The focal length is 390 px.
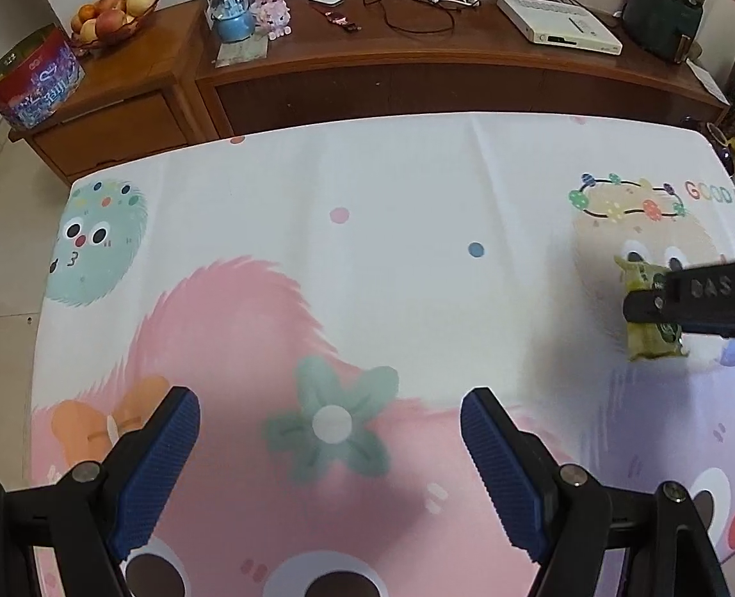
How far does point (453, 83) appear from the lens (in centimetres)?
87.9

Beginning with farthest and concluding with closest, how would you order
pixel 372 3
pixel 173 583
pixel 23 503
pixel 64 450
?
pixel 372 3 > pixel 64 450 > pixel 173 583 > pixel 23 503

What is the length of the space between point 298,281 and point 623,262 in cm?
22.7

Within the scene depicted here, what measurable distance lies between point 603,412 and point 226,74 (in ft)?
3.146

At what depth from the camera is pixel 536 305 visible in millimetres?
229

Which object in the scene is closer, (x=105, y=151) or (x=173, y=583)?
(x=173, y=583)

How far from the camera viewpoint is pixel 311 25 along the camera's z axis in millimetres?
838

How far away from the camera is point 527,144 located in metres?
0.278

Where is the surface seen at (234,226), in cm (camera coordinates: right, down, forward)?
(-8.9, -4.8, 25.2)

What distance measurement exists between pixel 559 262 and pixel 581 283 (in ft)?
0.066

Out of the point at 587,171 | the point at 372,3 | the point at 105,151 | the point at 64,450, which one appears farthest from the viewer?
the point at 372,3

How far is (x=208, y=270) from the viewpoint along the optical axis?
0.786ft

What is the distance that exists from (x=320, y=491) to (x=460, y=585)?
0.319 ft

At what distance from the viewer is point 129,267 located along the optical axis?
0.242 metres

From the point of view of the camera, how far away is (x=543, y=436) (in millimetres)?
199

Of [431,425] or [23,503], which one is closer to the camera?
[23,503]

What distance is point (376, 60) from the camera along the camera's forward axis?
0.796 metres

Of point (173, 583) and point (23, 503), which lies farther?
point (173, 583)

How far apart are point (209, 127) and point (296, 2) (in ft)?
1.565

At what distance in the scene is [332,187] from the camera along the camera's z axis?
0.262m

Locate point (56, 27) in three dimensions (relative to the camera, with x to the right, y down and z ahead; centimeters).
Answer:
(-69.5, -63.0, 52.1)

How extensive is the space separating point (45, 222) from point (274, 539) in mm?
1498

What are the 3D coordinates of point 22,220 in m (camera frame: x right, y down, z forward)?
(-1.350, -0.306, 1.088)
